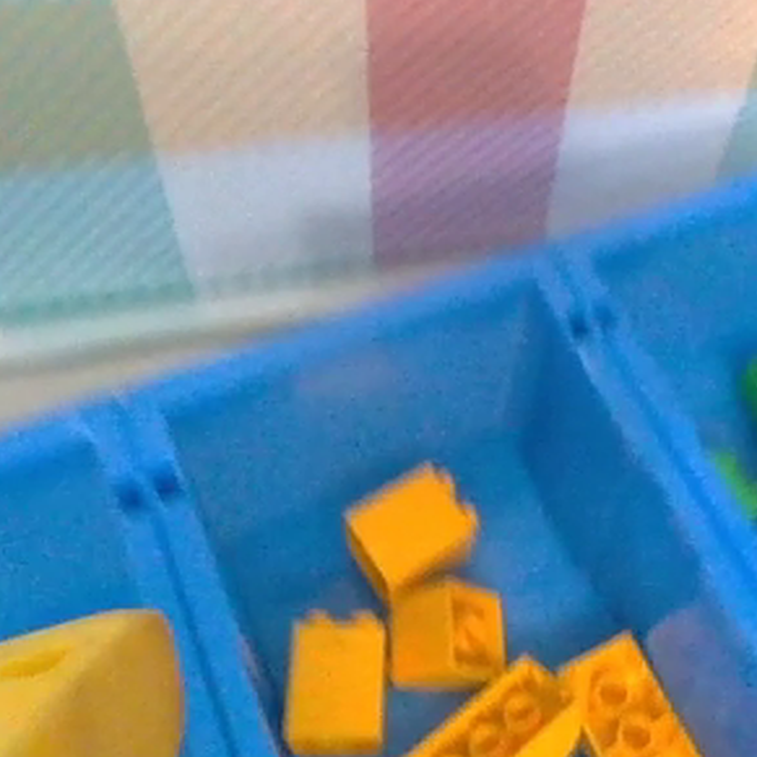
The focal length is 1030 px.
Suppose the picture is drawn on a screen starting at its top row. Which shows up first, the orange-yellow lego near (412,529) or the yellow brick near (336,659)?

the orange-yellow lego

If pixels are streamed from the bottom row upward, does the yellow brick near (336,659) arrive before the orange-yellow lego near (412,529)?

yes

